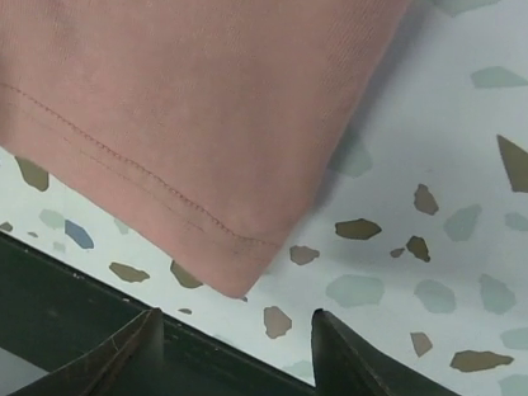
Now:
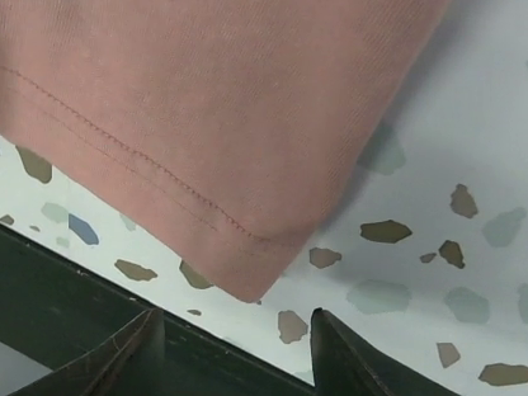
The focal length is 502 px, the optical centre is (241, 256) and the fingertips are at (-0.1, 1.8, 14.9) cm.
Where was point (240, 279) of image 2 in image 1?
[227, 278]
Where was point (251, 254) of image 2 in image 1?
[236, 254]
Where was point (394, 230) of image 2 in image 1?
[365, 227]
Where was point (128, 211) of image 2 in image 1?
[122, 215]
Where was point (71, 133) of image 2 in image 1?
[68, 144]
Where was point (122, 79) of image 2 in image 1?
[114, 93]
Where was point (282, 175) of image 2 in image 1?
[261, 179]
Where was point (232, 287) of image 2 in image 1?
[220, 285]
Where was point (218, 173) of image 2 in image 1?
[204, 178]
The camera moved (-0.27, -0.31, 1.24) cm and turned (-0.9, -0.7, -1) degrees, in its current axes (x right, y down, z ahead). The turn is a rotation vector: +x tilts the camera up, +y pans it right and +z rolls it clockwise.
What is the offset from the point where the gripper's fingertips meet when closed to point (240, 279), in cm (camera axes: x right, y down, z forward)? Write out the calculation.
In image 1: (227, 278)
Lens distortion: small
Corrected for the turn = (227, 278) rotated by (0.9, 0.7, 1) degrees = (233, 270)
Parallax in y = 270 - 279 = -9 px, too small to triangulate
Depth ≈ 16.0 cm
Right of the camera = (x - centre x) × depth / focal length = (240 - 241) × 16.0 / 502 = 0.0 cm
Down from the camera = (y - centre y) × depth / focal length = (279 - 256) × 16.0 / 502 = 0.7 cm
Offset = (right, down, depth) - fingertips = (0.0, 0.7, 16.0) - (-0.1, 1.8, 14.9) = (0.1, -1.1, 1.1) cm
Between the fingers? maybe
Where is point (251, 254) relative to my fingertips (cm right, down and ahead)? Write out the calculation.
In image 1: (236, 254)
Lens distortion: small
Corrected for the turn = (236, 254) rotated by (0.9, 0.7, 1) degrees = (242, 246)
Parallax in x = 242 - 251 = -9 px, too small to triangulate
Depth ≈ 15.3 cm
Right of the camera = (x - centre x) × depth / focal length = (251 - 241) × 15.3 / 502 = 0.3 cm
Down from the camera = (y - centre y) × depth / focal length = (254 - 256) × 15.3 / 502 = -0.1 cm
Offset = (right, down, depth) - fingertips = (0.3, -0.1, 15.3) - (-0.1, 1.8, 14.9) = (0.4, -1.9, 0.4) cm
Between the fingers? no
